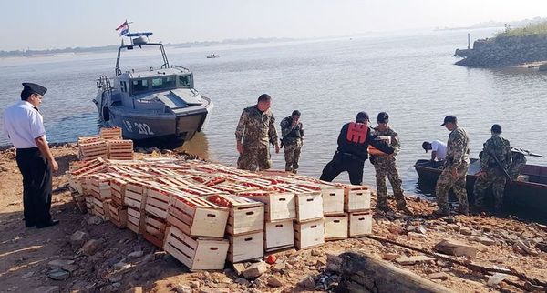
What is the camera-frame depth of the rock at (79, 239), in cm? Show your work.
Edge pixels: (69, 237), (87, 237)
Physical size across the view ≈ 25.4 cm
Apparent size = 87 - 69 = 18 px
Focal length ≈ 490 px
Distance from the camera = focal length * physical size / apparent size = 490 * 25.4 / 18 = 691.4 cm
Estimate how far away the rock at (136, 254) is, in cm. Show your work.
Edge pixels: (127, 255), (143, 253)
Physical size across the view ≈ 20.6 cm
Apparent size = sqrt((143 - 127)^2 + (255 - 253)^2) = 16 px
Distance from the camera = focal length * physical size / apparent size = 490 * 20.6 / 16 = 630.9 cm
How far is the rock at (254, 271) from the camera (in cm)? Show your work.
Edge pixels: (244, 278), (266, 262)
Physical size across the view ≈ 29.0 cm
Apparent size = sqrt((266 - 244)^2 + (278 - 262)^2) = 27 px
Distance from the camera = focal length * physical size / apparent size = 490 * 29.0 / 27 = 526.3 cm
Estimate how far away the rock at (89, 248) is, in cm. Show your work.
Edge pixels: (82, 254), (100, 239)
Physical size across the view ≈ 31.1 cm
Apparent size = sqrt((100 - 82)^2 + (254 - 239)^2) = 23 px
Distance from the camera = focal length * physical size / apparent size = 490 * 31.1 / 23 = 662.6 cm
